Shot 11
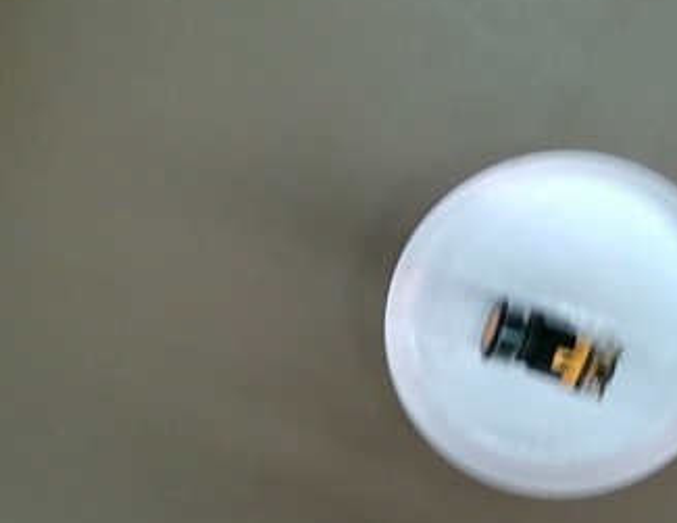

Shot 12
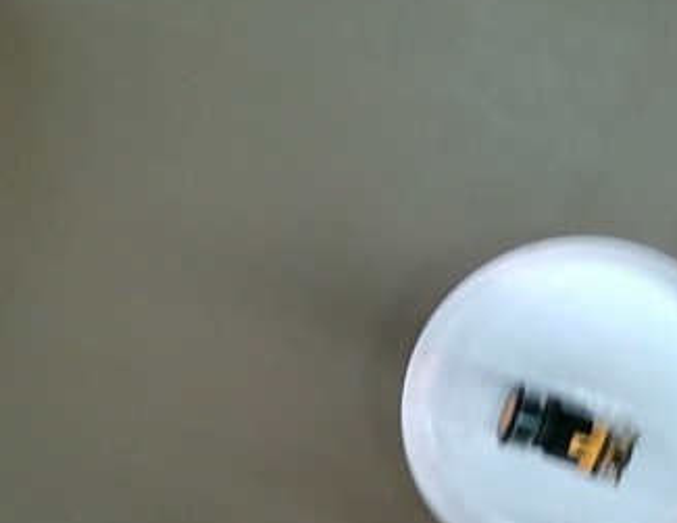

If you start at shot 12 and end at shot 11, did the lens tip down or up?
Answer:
down
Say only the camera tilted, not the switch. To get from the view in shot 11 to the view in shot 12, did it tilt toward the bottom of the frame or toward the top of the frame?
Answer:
toward the top of the frame
